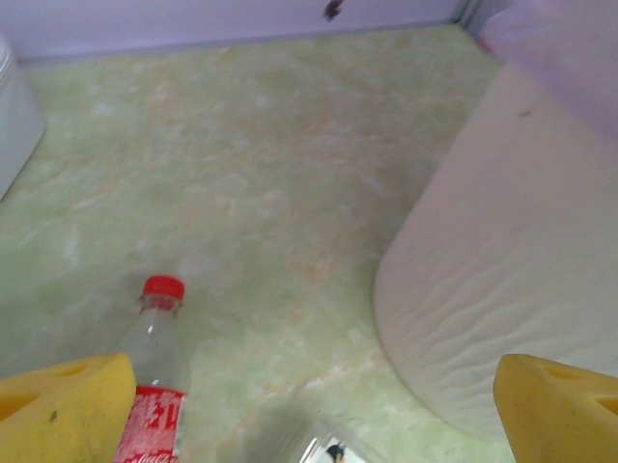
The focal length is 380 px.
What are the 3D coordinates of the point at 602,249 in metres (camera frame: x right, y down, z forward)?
(0.111, 0.007, 0.143)

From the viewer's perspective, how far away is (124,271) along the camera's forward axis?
326 mm

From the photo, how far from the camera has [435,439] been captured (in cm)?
30.7

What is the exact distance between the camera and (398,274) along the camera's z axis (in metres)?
0.30

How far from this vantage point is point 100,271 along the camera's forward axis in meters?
0.32

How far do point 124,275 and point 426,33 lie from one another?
0.65m

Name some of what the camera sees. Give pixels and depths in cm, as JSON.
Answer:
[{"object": "back wall", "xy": [193, 19], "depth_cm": 51.3}]

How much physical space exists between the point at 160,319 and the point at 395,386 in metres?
0.20

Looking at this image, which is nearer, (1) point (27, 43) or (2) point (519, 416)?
(2) point (519, 416)

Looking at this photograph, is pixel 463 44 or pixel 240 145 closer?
pixel 240 145

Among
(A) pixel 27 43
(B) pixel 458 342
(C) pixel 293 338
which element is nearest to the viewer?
(B) pixel 458 342

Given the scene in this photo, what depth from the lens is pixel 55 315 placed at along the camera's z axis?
0.967ft

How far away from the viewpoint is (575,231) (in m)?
0.15

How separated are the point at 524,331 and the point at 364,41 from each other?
0.56m

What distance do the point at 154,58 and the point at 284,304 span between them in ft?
1.20

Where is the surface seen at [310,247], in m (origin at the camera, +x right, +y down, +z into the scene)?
(0.001, 0.016, 0.380)

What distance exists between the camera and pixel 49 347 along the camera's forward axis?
282 mm

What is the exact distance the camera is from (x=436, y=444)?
305 millimetres
